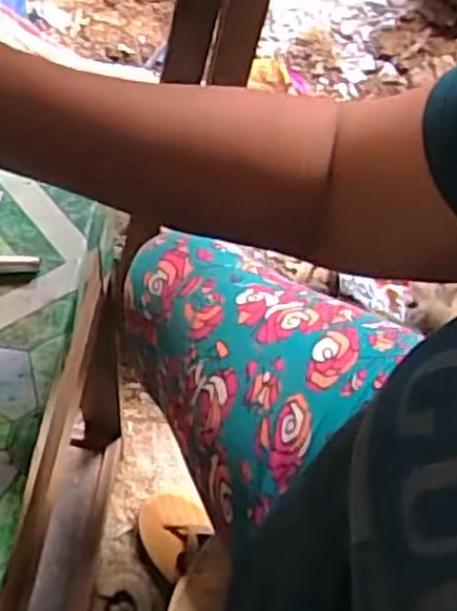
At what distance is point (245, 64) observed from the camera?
68.8cm

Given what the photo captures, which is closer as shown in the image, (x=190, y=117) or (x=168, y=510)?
(x=190, y=117)

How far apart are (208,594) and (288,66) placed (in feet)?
3.106

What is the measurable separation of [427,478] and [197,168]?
19.1 cm

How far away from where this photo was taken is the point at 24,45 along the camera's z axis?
3.200 ft

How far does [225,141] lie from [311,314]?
9.57 inches

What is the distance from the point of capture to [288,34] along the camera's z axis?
4.378ft

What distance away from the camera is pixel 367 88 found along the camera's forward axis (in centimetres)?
131.1

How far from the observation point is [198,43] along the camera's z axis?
28.20 inches

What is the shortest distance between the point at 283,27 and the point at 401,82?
0.239 meters

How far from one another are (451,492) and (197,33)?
0.548 m

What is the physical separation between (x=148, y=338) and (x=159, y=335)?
0.95 inches

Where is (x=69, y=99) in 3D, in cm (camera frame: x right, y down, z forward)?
(-8.1, -10.4, 36.4)

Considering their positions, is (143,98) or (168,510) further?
(168,510)

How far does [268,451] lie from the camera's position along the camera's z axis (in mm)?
559

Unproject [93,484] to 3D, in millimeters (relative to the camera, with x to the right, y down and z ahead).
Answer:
(-167, 214, 958)

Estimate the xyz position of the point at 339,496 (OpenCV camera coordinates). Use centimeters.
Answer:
(5.4, 9.3, 40.1)

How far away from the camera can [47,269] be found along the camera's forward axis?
507 millimetres

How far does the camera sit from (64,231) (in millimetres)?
517

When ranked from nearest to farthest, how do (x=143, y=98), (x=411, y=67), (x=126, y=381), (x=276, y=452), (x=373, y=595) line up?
(x=373, y=595) → (x=143, y=98) → (x=276, y=452) → (x=126, y=381) → (x=411, y=67)

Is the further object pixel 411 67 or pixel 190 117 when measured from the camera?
pixel 411 67

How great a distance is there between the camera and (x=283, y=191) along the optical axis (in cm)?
41.2

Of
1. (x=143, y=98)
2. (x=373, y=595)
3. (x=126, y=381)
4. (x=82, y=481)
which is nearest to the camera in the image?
(x=373, y=595)
